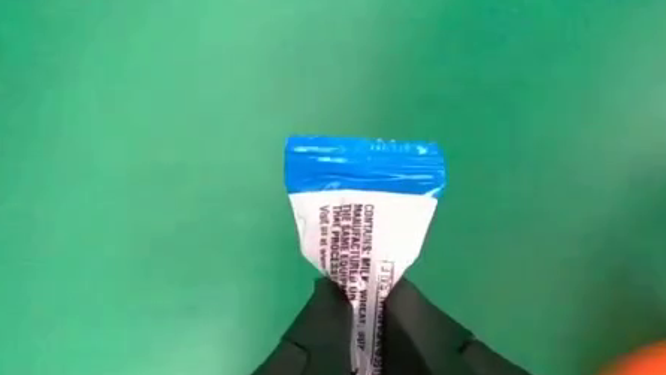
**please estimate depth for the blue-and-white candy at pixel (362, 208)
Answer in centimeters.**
9.1

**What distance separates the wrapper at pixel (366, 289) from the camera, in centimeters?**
9.3

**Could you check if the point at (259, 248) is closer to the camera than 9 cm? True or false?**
False.

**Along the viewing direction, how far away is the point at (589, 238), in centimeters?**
23.2

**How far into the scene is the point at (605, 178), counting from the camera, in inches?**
9.4

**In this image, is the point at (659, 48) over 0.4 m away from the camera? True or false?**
False.

